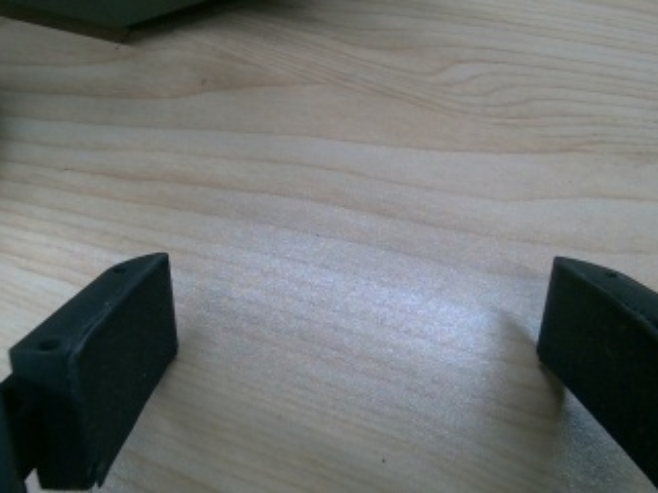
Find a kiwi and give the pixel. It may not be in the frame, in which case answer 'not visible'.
not visible
